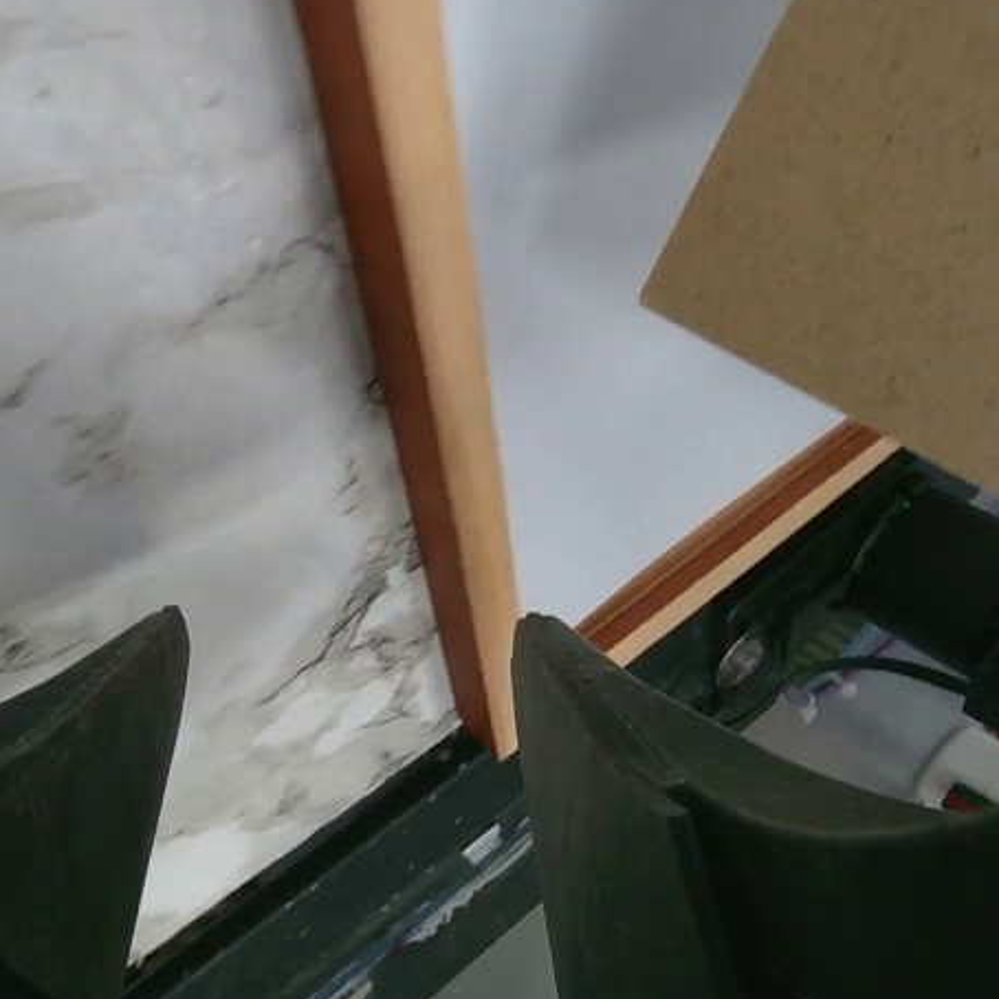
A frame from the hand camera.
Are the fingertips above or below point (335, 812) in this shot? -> above
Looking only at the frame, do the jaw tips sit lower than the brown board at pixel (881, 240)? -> yes
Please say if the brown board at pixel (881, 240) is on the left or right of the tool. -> right
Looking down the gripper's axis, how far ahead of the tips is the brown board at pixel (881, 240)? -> 3.0 centimetres
